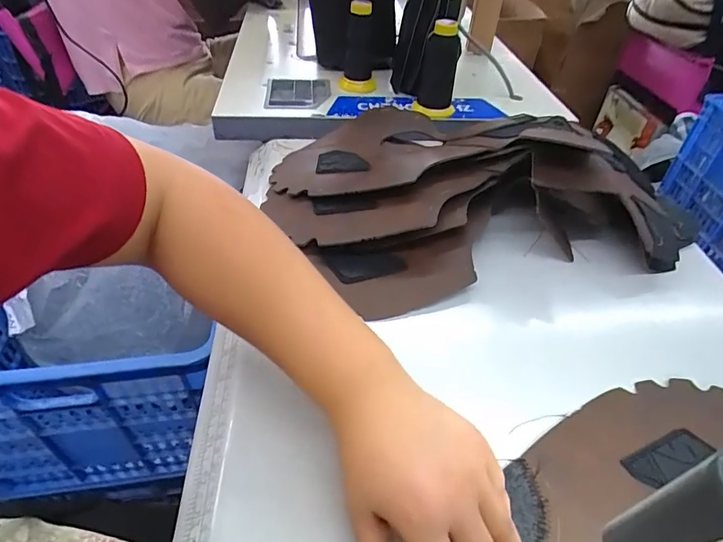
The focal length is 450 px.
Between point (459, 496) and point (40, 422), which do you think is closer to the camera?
point (459, 496)

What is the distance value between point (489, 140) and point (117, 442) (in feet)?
2.113

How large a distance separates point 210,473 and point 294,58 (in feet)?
2.222

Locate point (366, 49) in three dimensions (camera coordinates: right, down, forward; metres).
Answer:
(0.009, -0.358, 0.732)

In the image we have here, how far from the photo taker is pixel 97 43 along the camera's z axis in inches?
35.31

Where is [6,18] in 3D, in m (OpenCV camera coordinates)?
(-0.680, -0.483, 0.867)

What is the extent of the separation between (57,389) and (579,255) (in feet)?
2.024

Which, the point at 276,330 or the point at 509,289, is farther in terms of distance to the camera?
the point at 509,289

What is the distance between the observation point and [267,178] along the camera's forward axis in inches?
21.70

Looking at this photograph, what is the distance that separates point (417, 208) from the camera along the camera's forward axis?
0.446m

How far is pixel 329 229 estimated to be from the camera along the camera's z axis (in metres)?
0.451

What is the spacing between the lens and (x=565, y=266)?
47.7 centimetres

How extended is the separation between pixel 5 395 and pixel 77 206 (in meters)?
0.427

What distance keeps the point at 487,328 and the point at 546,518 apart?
0.177 meters

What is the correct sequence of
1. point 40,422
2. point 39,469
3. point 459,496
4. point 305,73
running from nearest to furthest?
1. point 459,496
2. point 40,422
3. point 39,469
4. point 305,73

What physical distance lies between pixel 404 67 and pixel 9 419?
0.738 metres

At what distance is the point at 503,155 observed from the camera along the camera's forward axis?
502 mm

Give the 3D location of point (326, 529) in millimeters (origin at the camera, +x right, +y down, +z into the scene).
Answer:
(-22, 162, 283)

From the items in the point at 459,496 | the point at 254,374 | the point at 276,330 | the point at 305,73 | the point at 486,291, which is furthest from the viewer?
the point at 305,73

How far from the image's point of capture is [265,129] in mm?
632

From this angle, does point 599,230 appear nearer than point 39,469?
Yes

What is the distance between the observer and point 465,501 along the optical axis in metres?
0.241

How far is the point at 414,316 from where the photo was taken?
1.364 ft
